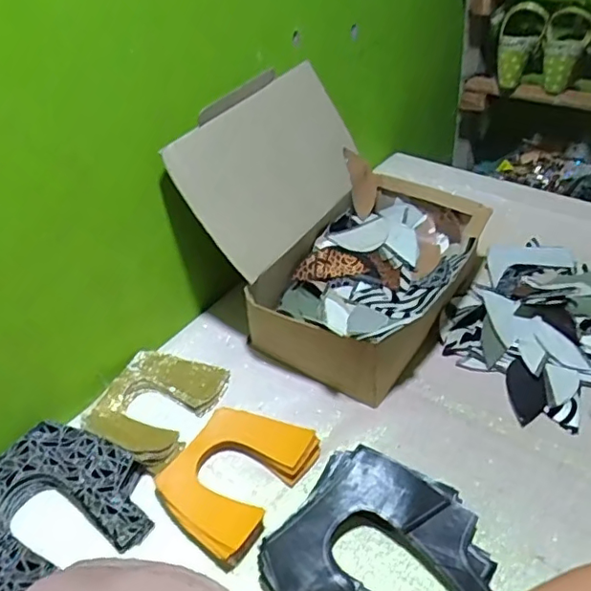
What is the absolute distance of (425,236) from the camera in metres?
0.840

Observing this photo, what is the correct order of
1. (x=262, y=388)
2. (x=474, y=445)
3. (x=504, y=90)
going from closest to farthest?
1. (x=474, y=445)
2. (x=262, y=388)
3. (x=504, y=90)

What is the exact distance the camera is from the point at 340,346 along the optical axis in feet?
2.070

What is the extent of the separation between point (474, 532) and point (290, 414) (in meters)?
0.240

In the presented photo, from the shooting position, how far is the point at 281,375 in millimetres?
725

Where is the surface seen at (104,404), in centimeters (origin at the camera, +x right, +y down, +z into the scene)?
(-23.6, 13.5, 70.3)

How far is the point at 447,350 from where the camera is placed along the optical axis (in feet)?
2.387

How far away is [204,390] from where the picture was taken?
706mm

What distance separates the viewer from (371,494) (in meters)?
0.559

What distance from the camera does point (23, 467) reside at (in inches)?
24.27

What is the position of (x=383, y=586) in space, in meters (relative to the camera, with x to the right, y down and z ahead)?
(0.082, 0.271, 0.531)

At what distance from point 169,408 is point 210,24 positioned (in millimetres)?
552

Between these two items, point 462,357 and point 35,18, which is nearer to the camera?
point 35,18

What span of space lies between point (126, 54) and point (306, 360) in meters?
0.393

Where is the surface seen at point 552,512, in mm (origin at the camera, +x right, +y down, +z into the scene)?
(255, 215, 566)

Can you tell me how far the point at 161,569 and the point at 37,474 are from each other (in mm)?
200

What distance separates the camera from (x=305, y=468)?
61.3 centimetres

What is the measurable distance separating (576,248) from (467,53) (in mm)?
453

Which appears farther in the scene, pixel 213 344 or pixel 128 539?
pixel 213 344

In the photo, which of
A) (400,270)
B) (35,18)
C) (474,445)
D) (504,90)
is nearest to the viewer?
(35,18)

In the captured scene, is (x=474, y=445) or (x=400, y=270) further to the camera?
(x=400, y=270)

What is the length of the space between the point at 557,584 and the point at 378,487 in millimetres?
214

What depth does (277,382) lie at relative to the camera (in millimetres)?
719
